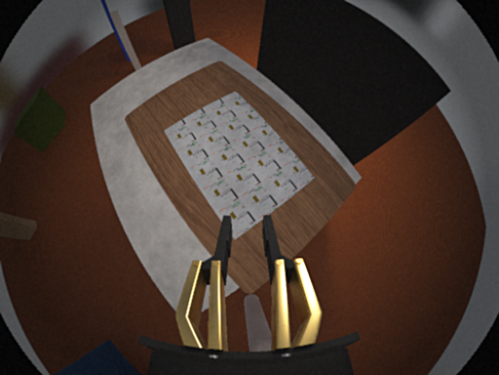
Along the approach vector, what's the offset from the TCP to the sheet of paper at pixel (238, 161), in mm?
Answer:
About 201 mm.
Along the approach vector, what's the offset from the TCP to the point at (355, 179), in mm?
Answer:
About 190 mm.
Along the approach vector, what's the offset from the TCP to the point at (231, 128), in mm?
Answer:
About 257 mm.
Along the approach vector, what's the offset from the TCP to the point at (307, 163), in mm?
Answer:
About 207 mm.
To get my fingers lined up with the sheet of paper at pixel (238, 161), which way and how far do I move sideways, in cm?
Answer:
1.7 cm left.
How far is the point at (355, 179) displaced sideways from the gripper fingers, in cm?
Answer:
26.2 cm right.
